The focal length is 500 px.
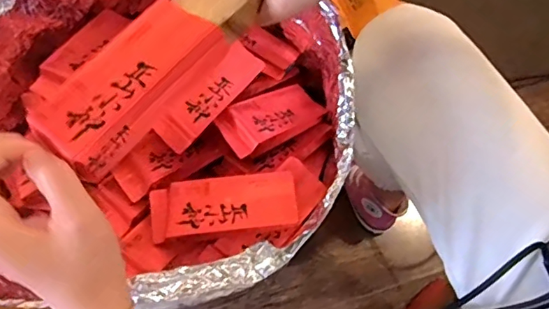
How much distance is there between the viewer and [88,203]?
280mm

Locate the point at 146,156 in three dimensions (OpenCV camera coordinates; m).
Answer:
(-0.127, 0.002, 0.500)

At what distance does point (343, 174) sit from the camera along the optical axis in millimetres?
410

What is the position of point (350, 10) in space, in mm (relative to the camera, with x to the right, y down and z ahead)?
(143, -270, 943)

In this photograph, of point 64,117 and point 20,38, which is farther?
point 20,38

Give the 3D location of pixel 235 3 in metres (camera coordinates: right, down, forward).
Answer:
(-0.025, -0.097, 0.325)

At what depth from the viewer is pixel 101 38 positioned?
54.9 cm

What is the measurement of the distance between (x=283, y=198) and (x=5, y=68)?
11.65 inches

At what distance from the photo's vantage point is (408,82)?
1.518ft

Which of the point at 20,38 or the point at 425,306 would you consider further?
the point at 425,306

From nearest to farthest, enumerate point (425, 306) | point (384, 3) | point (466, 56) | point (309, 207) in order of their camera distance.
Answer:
point (466, 56), point (309, 207), point (425, 306), point (384, 3)

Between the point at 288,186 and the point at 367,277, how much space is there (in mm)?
445

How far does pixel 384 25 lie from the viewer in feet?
1.540

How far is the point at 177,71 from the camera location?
1.023 ft

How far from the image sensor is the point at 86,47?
1.751 feet

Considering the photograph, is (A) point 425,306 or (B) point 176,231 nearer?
(B) point 176,231

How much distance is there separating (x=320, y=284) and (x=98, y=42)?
53.5cm

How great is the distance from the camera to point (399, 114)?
1.544ft

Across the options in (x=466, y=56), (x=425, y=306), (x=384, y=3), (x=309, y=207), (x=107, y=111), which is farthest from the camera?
(x=384, y=3)

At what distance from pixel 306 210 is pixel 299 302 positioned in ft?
1.278

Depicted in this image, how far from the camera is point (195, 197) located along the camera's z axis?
0.477 metres

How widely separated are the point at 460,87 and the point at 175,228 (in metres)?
0.289

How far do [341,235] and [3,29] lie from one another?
608mm
